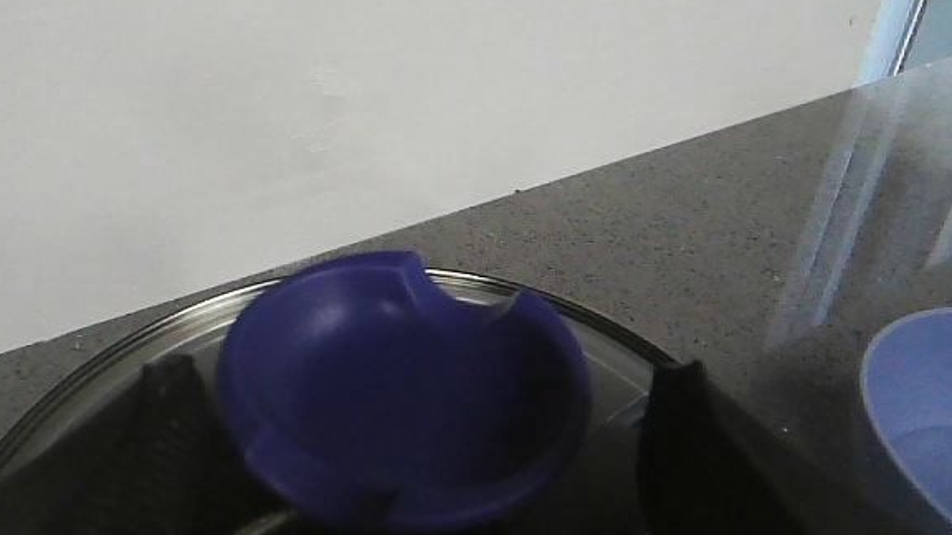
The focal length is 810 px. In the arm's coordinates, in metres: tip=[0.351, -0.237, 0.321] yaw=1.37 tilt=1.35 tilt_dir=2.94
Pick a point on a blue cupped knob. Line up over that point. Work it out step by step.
Blue cupped knob: pixel (405, 390)
Going straight down, the gripper lands at: (423, 478)
Offset right in the picture ≈ -0.003 m
Offset up in the picture ≈ 0.018 m
Picture right, in the arm's axes = (cos(yaw), sin(yaw)) = (cos(1.37), sin(1.37)) = (0.199, 0.980)
Picture up, in the arm's axes = (-sin(yaw), cos(yaw)) = (-0.980, 0.199)
Move = offset right × picture right + offset up × picture up = -0.003 × (0.199, 0.980) + 0.018 × (-0.980, 0.199) = (-0.018, 0.001) m
Goal = tip + move = (0.351, -0.237) + (-0.018, 0.001) = (0.333, -0.236) m
Distance to move = √((-0.018)² + 0.001²) = 0.018 m
Lined up already (within 0.02 m)? 0.018 < 0.02, so yes
